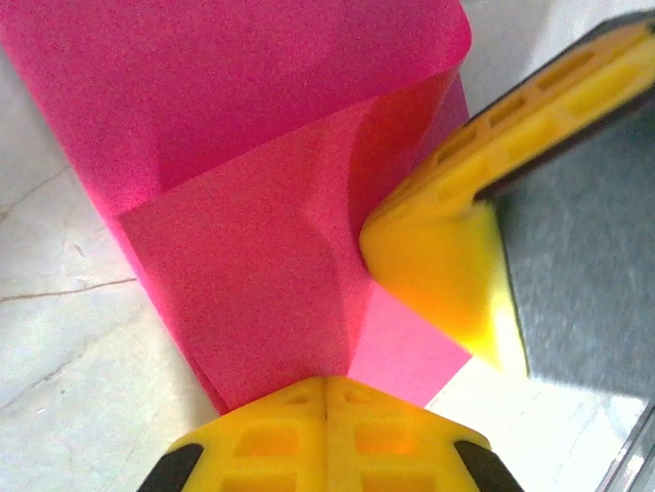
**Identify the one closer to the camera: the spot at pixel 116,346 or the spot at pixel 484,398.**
The spot at pixel 116,346.

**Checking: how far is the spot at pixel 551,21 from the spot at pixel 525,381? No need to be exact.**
126 mm.

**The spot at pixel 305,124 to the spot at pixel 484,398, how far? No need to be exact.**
110 mm.

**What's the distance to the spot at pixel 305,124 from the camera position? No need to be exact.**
82 mm.

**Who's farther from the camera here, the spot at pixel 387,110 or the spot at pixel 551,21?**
The spot at pixel 551,21.

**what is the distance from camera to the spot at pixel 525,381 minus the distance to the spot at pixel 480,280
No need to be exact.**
87 mm.

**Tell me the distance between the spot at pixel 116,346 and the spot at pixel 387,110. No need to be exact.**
75 mm.

